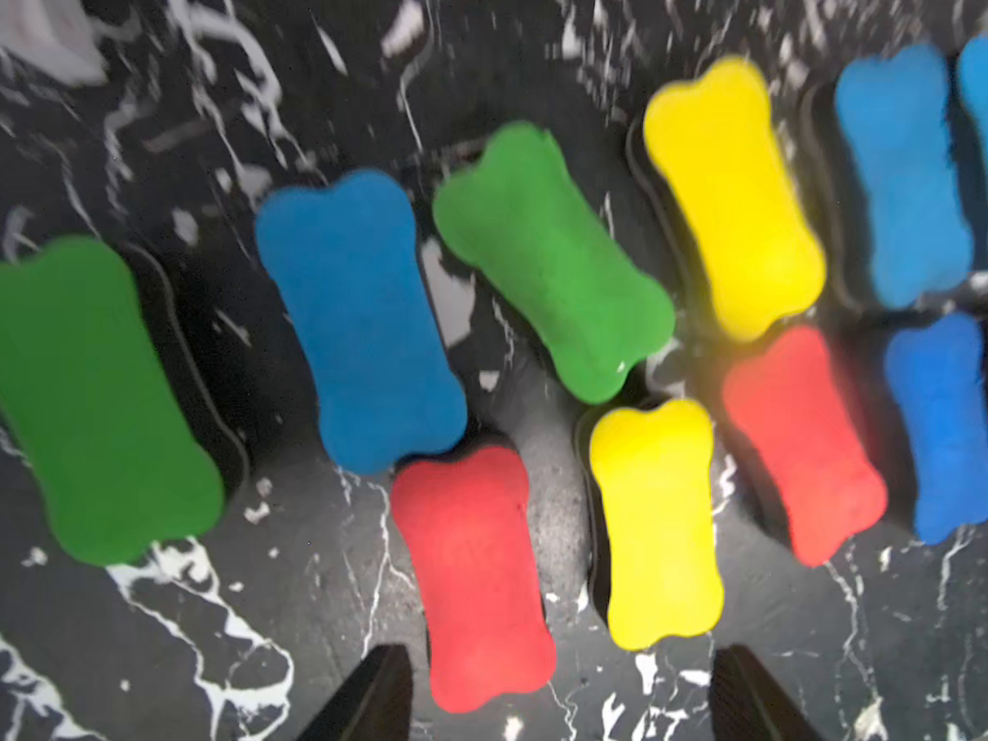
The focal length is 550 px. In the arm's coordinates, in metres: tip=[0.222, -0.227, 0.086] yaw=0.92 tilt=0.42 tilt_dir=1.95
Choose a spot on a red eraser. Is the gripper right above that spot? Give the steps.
Red eraser: at (460, 504)
Spot straight below the gripper: (516, 531)
Offset right in the image ≈ -0.016 m
Offset up in the image ≈ 0.009 m
Image right, in the arm's axes = (cos(yaw), sin(yaw)) = (cos(0.92), sin(0.92)) = (0.606, 0.796)
Image up, in the arm's axes = (-sin(yaw), cos(yaw)) = (-0.796, 0.606)
Move = offset right × image right + offset up × image up = -0.016 × (0.606, 0.796) + 0.009 × (-0.796, 0.606) = (-0.017, -0.007) m
Target = tip + move = (0.222, -0.227) + (-0.017, -0.007) = (0.205, -0.234) m
Length of the move = √((-0.017)² + (-0.007)²) = 0.018 m
Lined up (within 0.02 m)? 0.018 < 0.02, so yes
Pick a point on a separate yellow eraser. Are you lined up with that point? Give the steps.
Separate yellow eraser: at (715, 154)
Spot straight below the gripper: (516, 531)
Offset right in the image ≈ 0.058 m
Offset up in the image ≈ 0.099 m
Image right, in the arm's axes = (cos(yaw), sin(yaw)) = (cos(0.92), sin(0.92)) = (0.606, 0.796)
Image up, in the arm's axes = (-sin(yaw), cos(yaw)) = (-0.796, 0.606)
Move = offset right × image right + offset up × image up = 0.058 × (0.606, 0.796) + 0.099 × (-0.796, 0.606) = (-0.044, 0.106) m
Target = tip + move = (0.222, -0.227) + (-0.044, 0.106) = (0.178, -0.121) m
Length of the move = √((-0.044)² + 0.106²) = 0.115 m
Lined up (within 0.02 m)? 0.115 ≥ 0.02, so no
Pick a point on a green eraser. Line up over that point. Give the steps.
Green eraser: at (519, 225)
Spot straight below the gripper: (516, 531)
Offset right in the image ≈ 0.001 m
Offset up in the image ≈ 0.079 m
Image right, in the arm's axes = (cos(yaw), sin(yaw)) = (cos(0.92), sin(0.92)) = (0.606, 0.796)
Image up, in the arm's axes = (-sin(yaw), cos(yaw)) = (-0.796, 0.606)
Move = offset right × image right + offset up × image up = 0.001 × (0.606, 0.796) + 0.079 × (-0.796, 0.606) = (-0.062, 0.049) m
Target = tip + move = (0.222, -0.227) + (-0.062, 0.049) = (0.160, -0.178) m
Length of the move = √((-0.062)² + 0.049²) = 0.079 m
Lined up before the move (within 0.02 m)? 0.079 ≥ 0.02, so no
